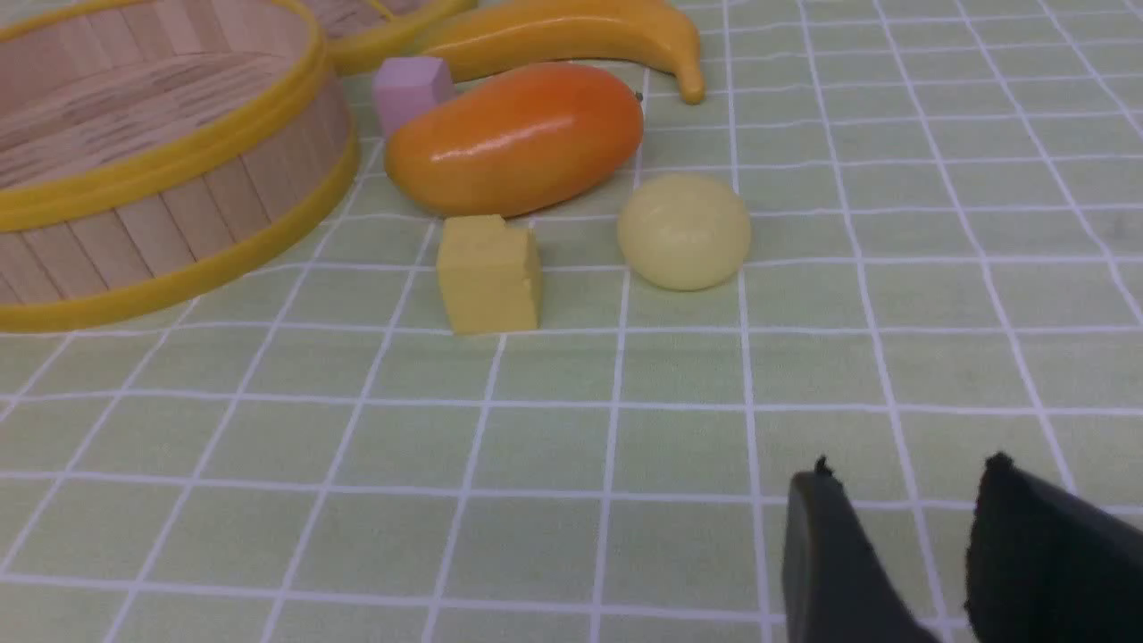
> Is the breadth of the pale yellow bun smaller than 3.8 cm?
no
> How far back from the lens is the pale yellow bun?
32.1 cm
